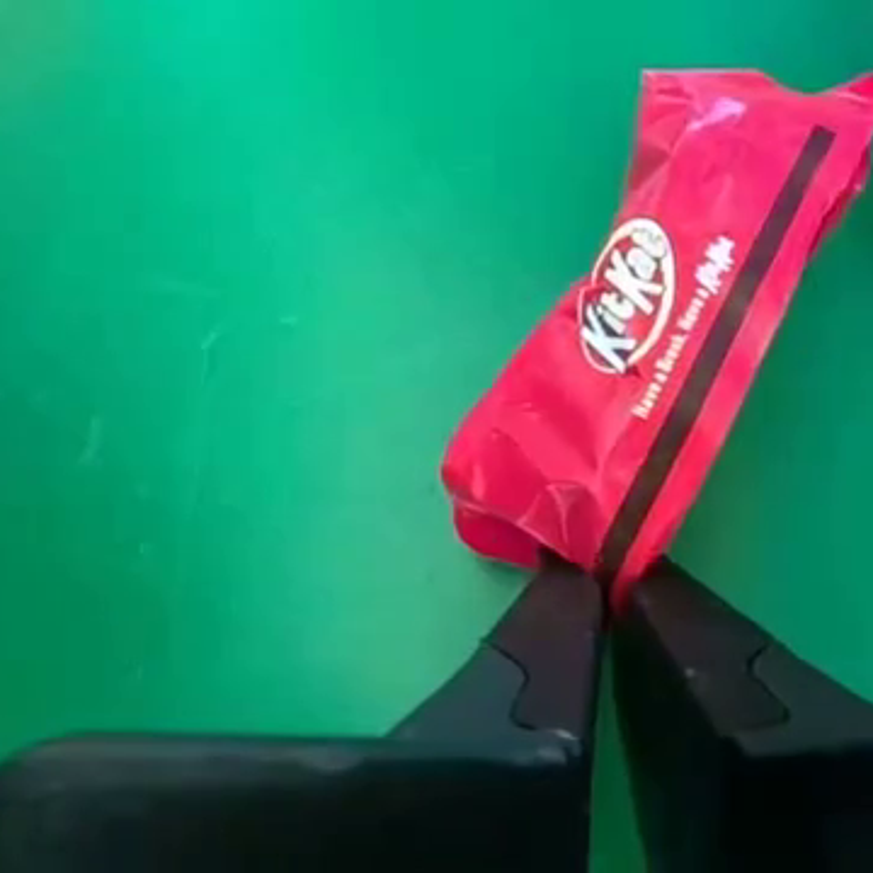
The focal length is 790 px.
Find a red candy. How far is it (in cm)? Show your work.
Location: (592, 435)
Opposite edges: (523, 564), (776, 86)
Span in pixels = √((776 − 523)² + (564 − 86)²) = 541 px
Actual span ≈ 6.8 cm
Depth = focal length × actual span / span in pixels = 790 × 6.8 / 541 = 9.9 cm
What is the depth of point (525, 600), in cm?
8.4
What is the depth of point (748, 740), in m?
0.056
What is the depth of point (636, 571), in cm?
9.0
